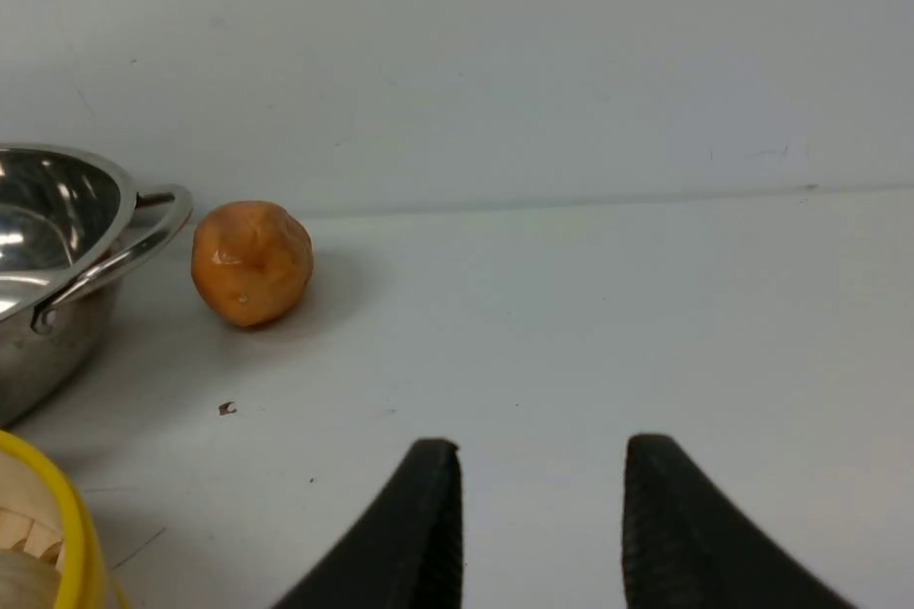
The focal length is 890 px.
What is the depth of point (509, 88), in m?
0.56
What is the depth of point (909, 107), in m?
0.56
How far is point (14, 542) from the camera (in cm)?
31.6
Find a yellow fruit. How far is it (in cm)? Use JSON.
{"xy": [252, 245], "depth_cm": 45.6}
